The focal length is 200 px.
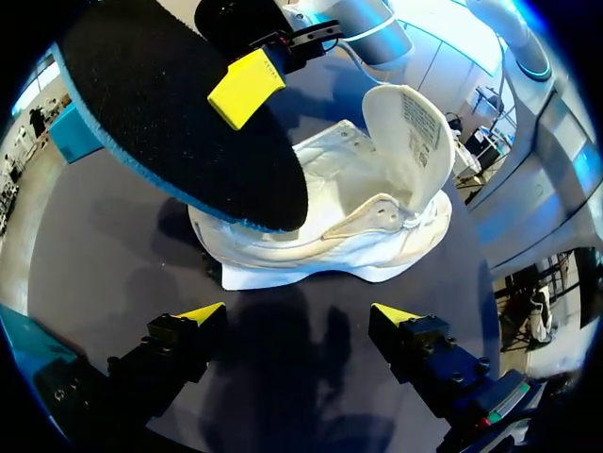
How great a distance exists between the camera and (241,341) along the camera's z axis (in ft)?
0.53

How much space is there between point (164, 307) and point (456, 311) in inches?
14.14

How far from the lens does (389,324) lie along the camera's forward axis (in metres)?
0.08

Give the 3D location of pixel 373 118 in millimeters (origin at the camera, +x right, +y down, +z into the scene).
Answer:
(52, -80, 118)

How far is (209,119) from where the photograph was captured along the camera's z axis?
5.9cm

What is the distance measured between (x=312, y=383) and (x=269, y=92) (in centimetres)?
22.3

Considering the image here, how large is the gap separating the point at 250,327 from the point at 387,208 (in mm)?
154

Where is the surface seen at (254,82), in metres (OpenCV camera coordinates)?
(-0.020, -0.067, 0.070)

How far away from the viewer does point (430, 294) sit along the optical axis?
20.4 cm

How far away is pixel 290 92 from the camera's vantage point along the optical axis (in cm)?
37.7

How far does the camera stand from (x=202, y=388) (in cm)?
12.9

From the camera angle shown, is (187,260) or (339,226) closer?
(339,226)

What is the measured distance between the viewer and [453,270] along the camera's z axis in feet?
0.73

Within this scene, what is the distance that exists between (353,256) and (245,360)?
0.14m

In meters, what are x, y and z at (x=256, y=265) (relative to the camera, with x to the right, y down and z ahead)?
(-0.029, 0.023, 0.132)

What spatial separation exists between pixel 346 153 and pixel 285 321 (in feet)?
0.53

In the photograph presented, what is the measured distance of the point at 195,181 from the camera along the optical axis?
0.167ft

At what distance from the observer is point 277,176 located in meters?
0.09

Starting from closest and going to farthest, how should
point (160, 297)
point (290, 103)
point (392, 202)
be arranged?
1. point (392, 202)
2. point (160, 297)
3. point (290, 103)

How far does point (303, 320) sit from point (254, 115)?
0.17 meters

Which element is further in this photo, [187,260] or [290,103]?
[290,103]

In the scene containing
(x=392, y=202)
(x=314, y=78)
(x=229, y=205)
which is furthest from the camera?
(x=314, y=78)

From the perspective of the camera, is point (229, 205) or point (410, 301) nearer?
point (229, 205)
